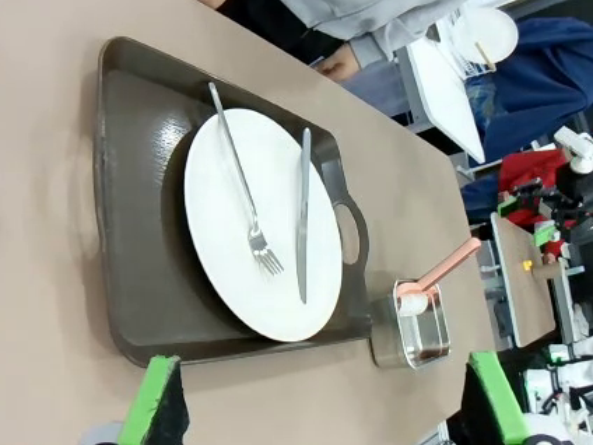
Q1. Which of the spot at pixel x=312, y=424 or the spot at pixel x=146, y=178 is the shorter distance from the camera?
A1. spot at pixel x=146, y=178

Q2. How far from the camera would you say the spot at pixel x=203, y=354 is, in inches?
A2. 17

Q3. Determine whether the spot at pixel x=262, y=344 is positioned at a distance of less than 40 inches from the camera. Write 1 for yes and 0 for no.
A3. 1

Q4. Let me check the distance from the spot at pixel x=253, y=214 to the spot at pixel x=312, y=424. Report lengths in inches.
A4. 9

